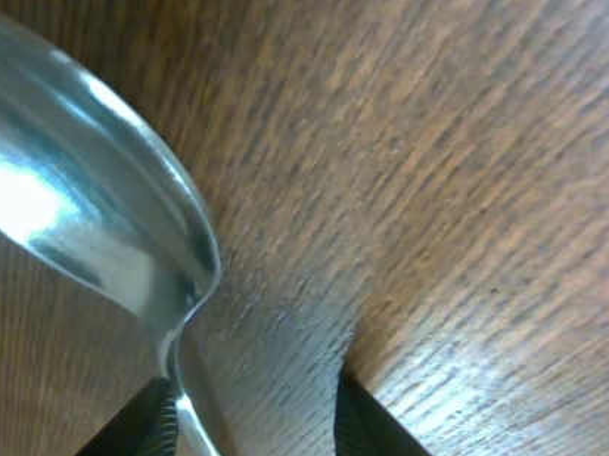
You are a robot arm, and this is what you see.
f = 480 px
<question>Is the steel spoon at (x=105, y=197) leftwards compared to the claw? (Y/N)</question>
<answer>Y</answer>
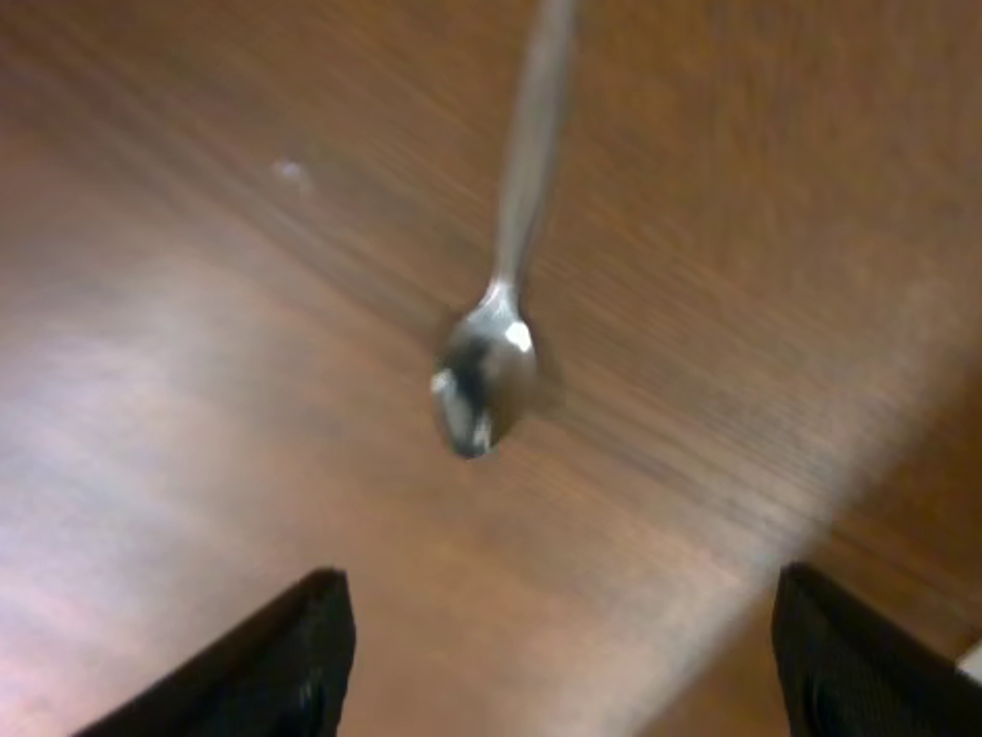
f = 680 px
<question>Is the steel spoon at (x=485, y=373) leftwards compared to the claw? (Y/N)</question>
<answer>Y</answer>
